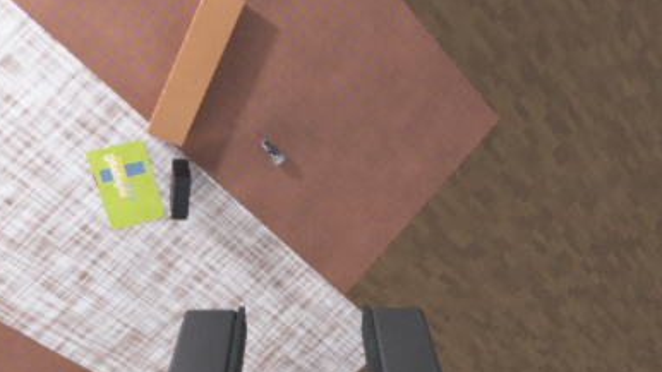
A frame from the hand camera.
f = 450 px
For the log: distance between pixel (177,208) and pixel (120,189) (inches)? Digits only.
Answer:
3.1
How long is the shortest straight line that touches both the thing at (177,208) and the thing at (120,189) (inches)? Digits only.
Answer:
0.4
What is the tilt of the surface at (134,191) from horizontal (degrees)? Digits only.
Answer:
0
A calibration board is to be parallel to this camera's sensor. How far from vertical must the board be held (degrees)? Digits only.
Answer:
61
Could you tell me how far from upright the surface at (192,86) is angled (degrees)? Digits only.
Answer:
90
